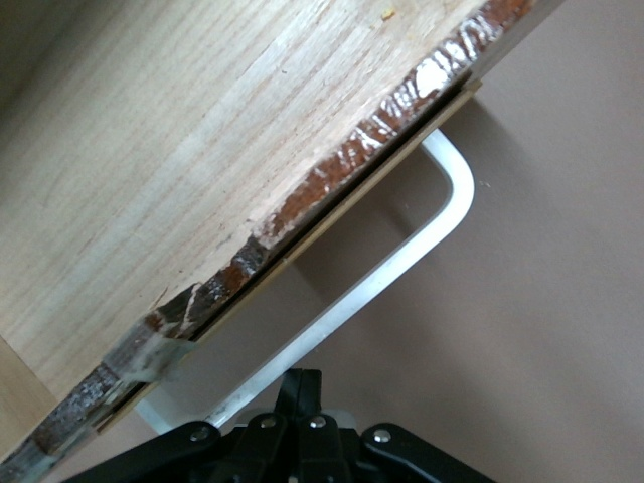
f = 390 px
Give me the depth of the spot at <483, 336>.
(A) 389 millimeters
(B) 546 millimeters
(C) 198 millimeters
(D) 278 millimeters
D

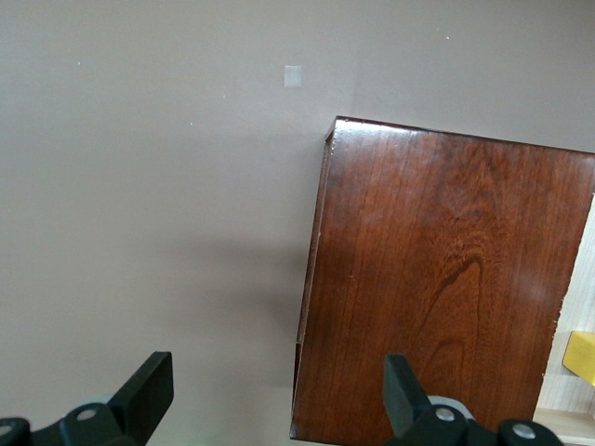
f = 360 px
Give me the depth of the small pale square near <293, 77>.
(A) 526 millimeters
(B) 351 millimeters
A

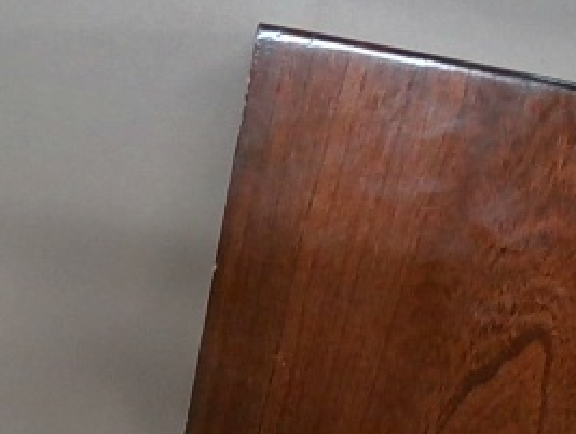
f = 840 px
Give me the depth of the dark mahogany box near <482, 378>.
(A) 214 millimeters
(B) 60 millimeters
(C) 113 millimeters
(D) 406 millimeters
D

